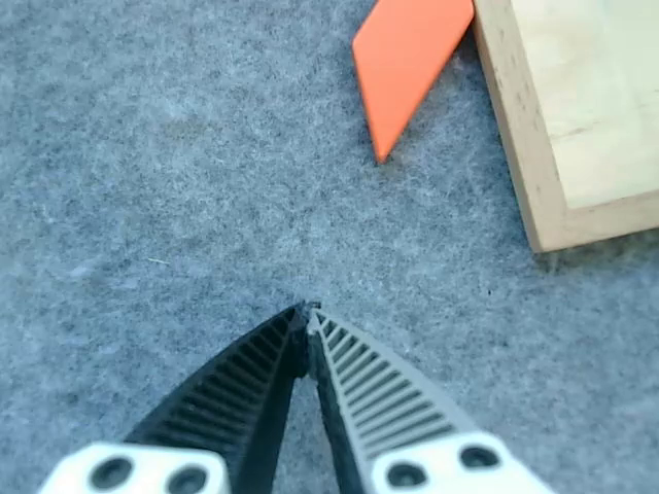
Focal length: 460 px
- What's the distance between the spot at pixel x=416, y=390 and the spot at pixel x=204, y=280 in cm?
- Approximately 7.3 centimetres.
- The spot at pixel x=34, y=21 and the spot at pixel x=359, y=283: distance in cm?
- Approximately 13.6 centimetres.
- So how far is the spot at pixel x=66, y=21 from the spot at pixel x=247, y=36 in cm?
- Approximately 6.1 centimetres.
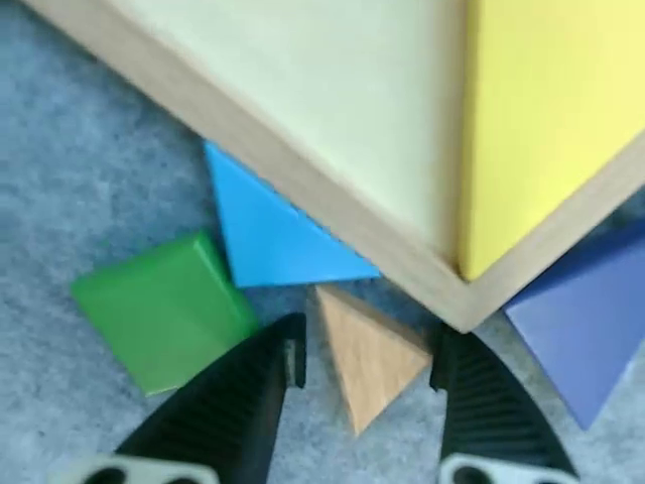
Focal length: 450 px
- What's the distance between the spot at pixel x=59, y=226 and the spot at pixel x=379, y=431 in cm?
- Approximately 9.9 centimetres.
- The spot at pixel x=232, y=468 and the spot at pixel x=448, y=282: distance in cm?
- Approximately 5.7 centimetres.
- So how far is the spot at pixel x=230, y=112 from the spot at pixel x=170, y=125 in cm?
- Approximately 1.6 centimetres.
